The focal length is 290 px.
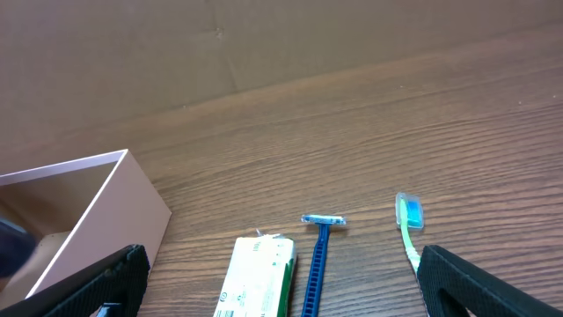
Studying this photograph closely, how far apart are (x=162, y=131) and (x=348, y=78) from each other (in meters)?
0.38

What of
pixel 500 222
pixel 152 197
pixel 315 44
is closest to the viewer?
pixel 500 222

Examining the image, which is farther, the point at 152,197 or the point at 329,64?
the point at 329,64

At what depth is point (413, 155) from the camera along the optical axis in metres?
0.35

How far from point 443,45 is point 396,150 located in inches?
13.79

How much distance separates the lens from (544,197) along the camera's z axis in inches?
10.46

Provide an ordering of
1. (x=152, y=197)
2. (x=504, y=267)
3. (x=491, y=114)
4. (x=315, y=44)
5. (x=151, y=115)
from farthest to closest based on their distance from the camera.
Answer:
(x=151, y=115)
(x=315, y=44)
(x=491, y=114)
(x=152, y=197)
(x=504, y=267)

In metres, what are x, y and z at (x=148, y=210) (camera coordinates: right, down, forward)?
(-0.143, 0.059, 0.312)

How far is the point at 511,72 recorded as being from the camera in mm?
446

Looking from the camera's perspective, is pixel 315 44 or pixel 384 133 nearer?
pixel 384 133

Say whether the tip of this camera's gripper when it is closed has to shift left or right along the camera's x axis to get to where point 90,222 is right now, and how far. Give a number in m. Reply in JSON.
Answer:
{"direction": "left", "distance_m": 0.152}

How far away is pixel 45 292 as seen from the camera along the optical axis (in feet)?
0.21

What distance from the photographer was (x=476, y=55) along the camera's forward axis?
519mm

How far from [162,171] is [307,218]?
0.871 feet

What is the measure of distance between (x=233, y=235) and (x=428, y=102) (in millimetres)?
346

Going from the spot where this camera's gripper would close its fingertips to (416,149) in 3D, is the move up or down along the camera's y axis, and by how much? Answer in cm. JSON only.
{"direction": "up", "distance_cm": 4.5}

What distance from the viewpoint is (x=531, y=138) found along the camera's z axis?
327mm

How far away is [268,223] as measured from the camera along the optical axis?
1.037 feet

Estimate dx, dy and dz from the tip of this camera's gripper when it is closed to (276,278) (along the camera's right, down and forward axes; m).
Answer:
(-0.002, 0.064, 0.136)

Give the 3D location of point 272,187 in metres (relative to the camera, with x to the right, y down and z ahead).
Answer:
(-0.008, 0.039, 0.361)

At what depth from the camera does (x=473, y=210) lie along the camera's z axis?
0.890 feet

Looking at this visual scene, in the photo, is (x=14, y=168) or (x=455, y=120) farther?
(x=14, y=168)

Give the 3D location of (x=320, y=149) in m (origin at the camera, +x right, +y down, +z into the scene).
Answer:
(0.058, -0.011, 0.400)

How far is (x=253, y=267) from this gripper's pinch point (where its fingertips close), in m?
0.16

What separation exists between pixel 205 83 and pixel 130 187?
366 millimetres

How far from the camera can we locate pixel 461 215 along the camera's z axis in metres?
0.27

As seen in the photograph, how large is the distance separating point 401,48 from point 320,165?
365mm
